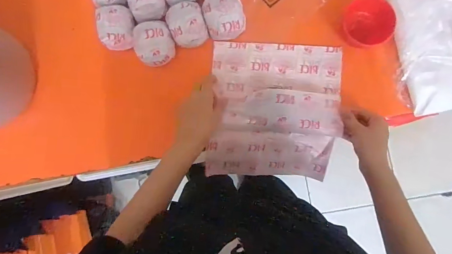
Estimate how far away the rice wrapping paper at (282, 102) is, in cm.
56.4
